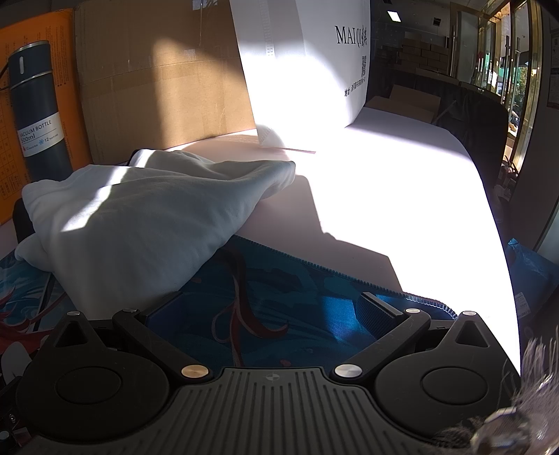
The distance from the camera to point column 412, row 324 is 7 cm.
Relative to the camera, point column 116, row 295 sits at a depth of 13 cm.
The camera's distance to point column 418, row 112 is greater than its distance to point column 462, row 262 by 77 cm.
Looking at point column 457, row 265 and point column 335, row 308, what sits nearer the lens is point column 335, row 308.
From the lens, point column 252, row 330 is about 14 cm away.
